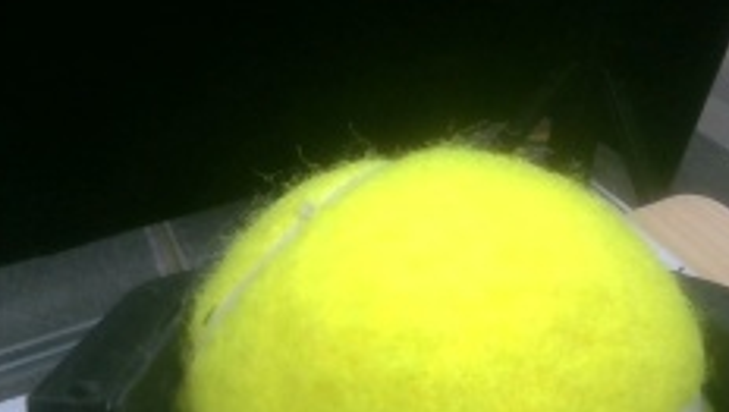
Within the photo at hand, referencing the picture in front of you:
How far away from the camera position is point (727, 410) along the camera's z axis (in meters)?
0.08

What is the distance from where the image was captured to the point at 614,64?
1.38m

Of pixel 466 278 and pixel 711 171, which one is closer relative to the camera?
pixel 466 278

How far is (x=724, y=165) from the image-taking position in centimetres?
167.4

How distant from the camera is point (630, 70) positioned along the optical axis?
135.7 cm

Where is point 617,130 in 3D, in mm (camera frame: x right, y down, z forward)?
(519, -152, 1413)

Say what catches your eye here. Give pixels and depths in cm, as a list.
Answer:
- fuzzy yellow-green felt tennis ball (444, 410): 6.6 cm

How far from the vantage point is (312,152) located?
1.31 metres

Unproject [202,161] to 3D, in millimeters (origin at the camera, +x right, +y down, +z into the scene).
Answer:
(-286, -75, 1228)

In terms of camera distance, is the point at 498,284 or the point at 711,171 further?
the point at 711,171

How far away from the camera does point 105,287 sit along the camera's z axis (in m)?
1.30

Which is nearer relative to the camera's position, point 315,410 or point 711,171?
point 315,410

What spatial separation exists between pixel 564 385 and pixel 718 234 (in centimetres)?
43.4

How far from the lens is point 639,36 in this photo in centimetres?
131.2

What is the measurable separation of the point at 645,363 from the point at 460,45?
4.163ft

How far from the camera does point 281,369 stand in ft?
0.23

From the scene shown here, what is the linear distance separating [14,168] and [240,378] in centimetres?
115.2

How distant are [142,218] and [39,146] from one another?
0.23 meters
